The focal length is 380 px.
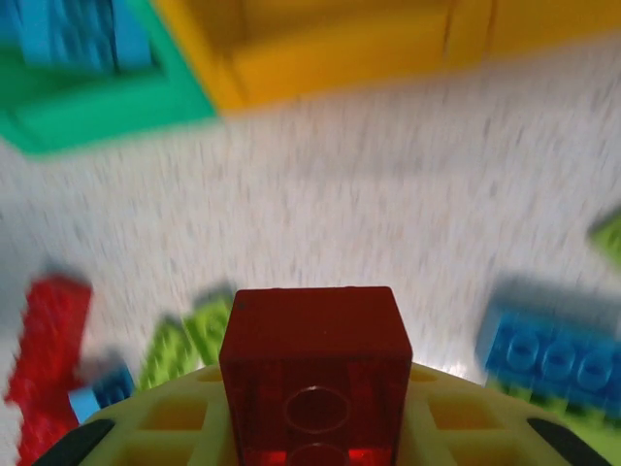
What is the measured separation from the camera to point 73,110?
0.19 meters

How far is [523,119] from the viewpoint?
18.4 cm

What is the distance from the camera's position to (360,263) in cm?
21.2

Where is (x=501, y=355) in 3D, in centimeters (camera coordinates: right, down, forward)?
(9.1, 5.7, 18.2)

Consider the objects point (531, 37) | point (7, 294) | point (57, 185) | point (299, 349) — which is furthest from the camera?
point (7, 294)

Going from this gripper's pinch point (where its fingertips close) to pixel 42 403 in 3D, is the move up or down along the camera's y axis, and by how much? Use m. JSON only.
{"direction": "down", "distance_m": 0.077}

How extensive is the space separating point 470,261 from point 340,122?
3.96 inches

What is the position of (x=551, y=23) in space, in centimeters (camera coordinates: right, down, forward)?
(9.0, -8.0, 14.1)

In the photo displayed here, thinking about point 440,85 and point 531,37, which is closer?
point 531,37

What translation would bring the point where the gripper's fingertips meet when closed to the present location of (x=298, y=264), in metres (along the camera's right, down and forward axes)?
(-0.009, -0.019, 0.127)

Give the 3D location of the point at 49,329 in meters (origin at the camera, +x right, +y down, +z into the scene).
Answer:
(-0.170, 0.060, 0.243)

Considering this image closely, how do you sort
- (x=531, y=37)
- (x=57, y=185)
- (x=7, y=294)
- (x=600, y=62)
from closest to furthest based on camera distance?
(x=531, y=37) → (x=600, y=62) → (x=57, y=185) → (x=7, y=294)

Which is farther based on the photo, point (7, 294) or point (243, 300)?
point (7, 294)

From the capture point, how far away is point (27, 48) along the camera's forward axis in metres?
0.17

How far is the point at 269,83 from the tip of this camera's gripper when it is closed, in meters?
0.13

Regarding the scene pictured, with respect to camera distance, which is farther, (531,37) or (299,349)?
(531,37)

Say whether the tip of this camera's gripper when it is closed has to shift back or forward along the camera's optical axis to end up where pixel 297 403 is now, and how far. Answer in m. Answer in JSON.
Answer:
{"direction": "back", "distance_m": 0.027}

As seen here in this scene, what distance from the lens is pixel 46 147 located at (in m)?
0.20

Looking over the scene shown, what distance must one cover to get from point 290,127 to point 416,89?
69mm

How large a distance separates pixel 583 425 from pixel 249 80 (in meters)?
0.22

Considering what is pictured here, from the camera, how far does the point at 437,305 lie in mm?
207

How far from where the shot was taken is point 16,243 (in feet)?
0.86

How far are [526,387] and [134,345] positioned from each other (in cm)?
23.4

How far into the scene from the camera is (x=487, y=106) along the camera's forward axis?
18.6 cm

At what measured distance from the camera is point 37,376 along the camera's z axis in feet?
0.82

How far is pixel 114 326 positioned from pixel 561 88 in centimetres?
29.3

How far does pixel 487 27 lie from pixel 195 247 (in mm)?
185
